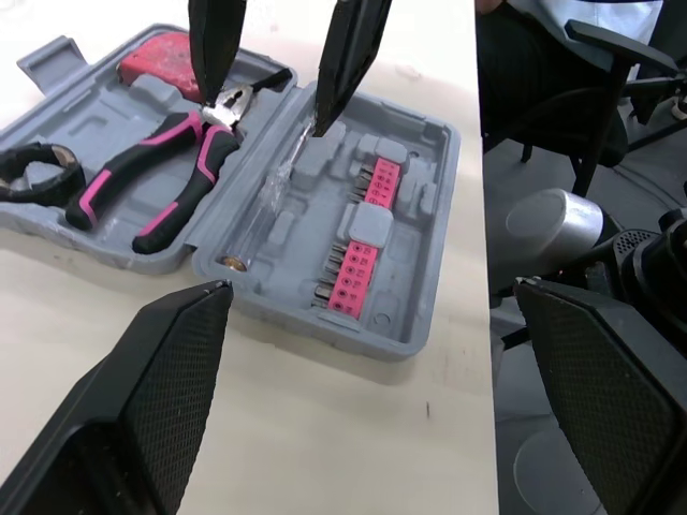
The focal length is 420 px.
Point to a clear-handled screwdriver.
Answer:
[264,199]

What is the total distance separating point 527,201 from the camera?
428 mm

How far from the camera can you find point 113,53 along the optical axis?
27.9 centimetres

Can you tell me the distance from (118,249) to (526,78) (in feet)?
3.108

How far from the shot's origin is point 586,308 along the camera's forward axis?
0.075 metres

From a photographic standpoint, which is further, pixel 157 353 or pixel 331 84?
pixel 331 84

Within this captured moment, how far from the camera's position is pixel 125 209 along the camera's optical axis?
8.65 inches

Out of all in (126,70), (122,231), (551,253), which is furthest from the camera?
(551,253)

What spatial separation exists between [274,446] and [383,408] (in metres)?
0.051

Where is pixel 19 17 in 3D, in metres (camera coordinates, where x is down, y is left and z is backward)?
(-0.180, 0.239, -0.316)

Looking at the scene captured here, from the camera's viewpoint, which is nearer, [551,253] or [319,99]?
[319,99]

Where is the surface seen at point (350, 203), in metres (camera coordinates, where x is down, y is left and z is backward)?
(-0.033, -0.005, -0.252)

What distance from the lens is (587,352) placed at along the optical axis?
7.3 centimetres

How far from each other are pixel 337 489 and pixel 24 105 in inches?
11.43

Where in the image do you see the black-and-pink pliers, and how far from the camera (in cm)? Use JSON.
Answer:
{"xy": [208, 174], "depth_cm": 23.9}

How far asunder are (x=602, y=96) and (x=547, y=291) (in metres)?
1.021

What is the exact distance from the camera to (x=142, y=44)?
0.297 metres

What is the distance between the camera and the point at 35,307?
18.9 cm

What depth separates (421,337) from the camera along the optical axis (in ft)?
0.649
